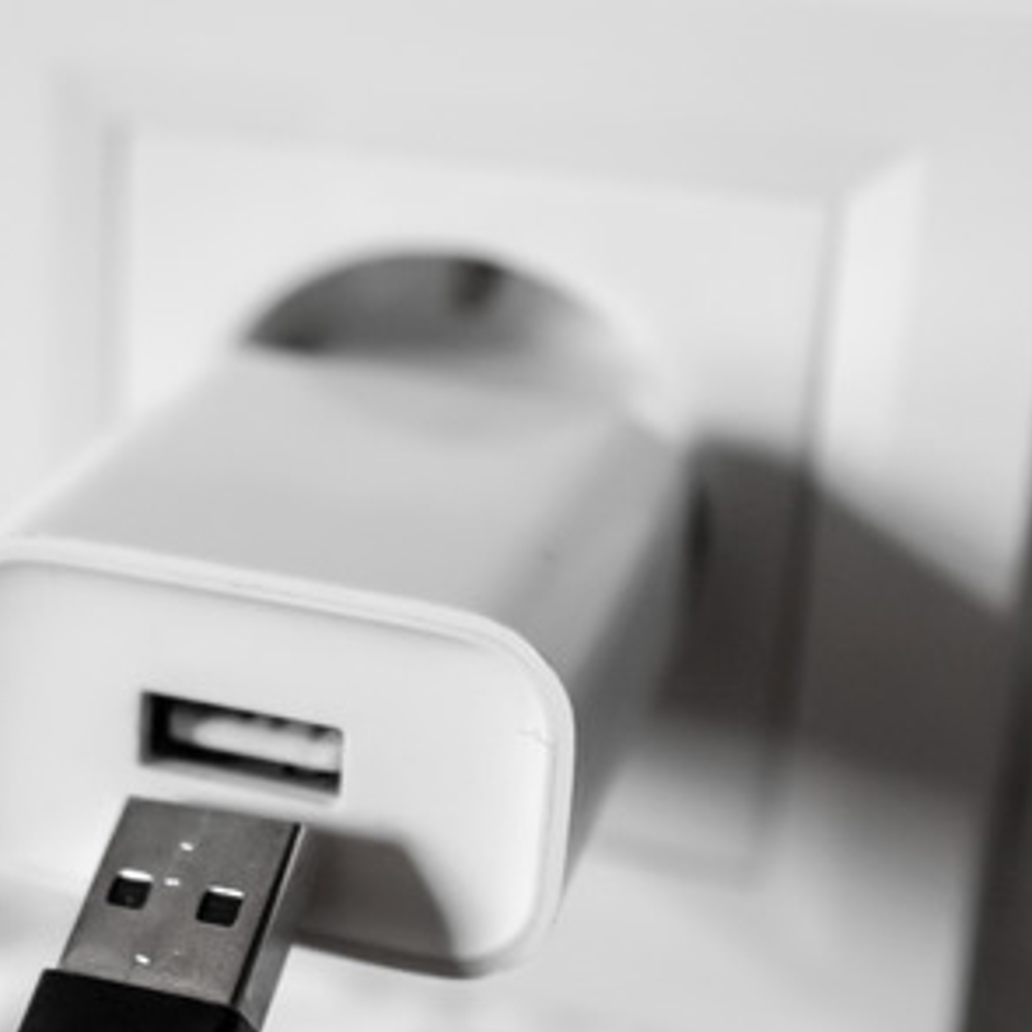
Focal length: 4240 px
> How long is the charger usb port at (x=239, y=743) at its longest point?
1.3 centimetres.
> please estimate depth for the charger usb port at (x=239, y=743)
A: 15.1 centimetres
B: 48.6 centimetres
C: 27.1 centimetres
C
